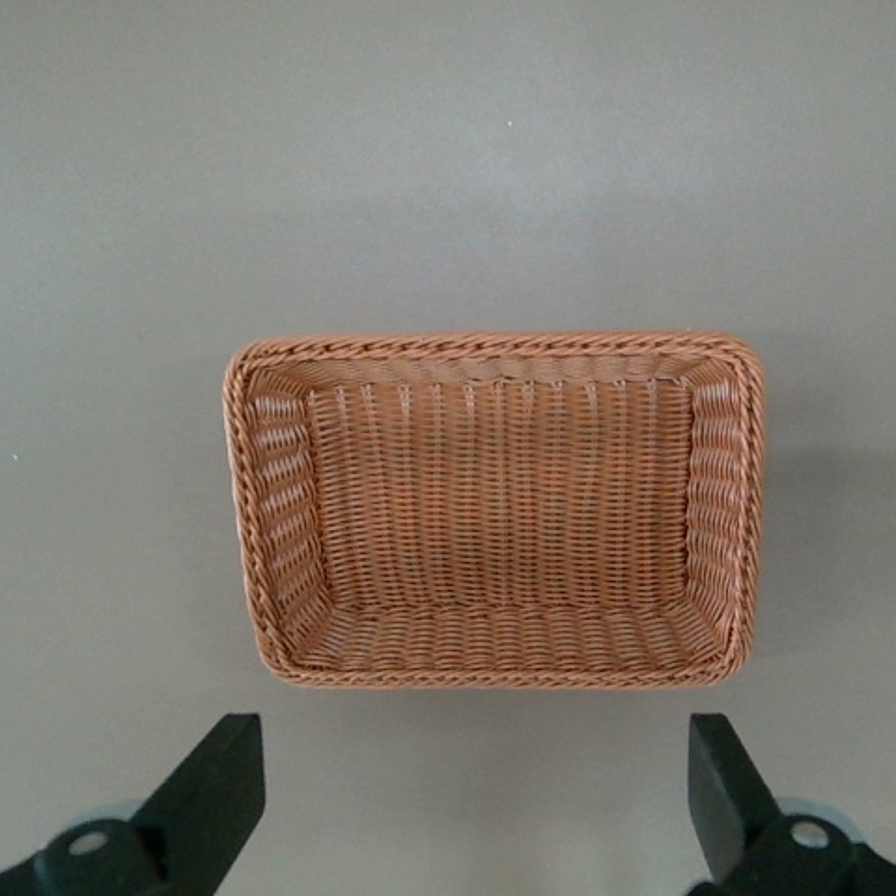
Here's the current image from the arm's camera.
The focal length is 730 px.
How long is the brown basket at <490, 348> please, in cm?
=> 34.2 cm.
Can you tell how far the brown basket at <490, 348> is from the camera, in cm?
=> 44.8 cm.
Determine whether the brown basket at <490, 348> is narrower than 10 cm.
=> Nope.
